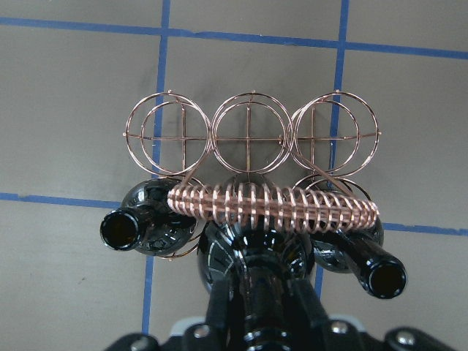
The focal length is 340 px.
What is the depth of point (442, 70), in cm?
45.0
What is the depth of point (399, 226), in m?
0.47
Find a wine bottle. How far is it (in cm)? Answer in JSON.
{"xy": [143, 226], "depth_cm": 22.0}
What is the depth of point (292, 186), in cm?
46.4
